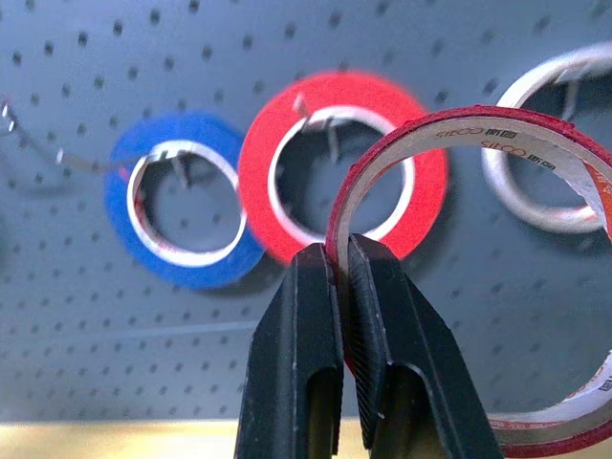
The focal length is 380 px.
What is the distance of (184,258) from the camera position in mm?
248

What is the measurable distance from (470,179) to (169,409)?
0.307 meters

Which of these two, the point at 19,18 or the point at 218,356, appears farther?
the point at 218,356

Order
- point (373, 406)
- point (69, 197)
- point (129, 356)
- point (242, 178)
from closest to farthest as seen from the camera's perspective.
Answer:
point (373, 406) → point (242, 178) → point (69, 197) → point (129, 356)

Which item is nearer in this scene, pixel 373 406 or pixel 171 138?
pixel 373 406

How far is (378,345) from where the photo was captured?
0.063 metres

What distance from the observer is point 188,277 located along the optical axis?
255 mm

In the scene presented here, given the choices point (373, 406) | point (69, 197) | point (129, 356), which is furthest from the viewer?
point (129, 356)

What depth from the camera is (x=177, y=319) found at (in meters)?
0.288

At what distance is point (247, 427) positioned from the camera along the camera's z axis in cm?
5.5

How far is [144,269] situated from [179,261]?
0.039 m

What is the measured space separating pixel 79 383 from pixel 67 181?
0.197 metres

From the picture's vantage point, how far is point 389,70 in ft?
0.646

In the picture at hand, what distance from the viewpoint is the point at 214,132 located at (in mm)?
217

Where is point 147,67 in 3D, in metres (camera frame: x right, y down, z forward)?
(-0.091, -0.096, 0.222)

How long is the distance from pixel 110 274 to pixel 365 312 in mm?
260

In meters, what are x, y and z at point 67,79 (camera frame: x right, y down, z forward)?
(-0.146, -0.093, 0.233)

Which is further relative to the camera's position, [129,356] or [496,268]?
[129,356]

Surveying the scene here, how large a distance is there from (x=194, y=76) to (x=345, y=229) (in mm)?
171

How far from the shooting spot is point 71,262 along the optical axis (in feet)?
0.928

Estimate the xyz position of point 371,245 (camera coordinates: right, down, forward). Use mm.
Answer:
(16, 4, 86)

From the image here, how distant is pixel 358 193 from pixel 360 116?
115mm

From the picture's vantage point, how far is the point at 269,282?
0.822 feet
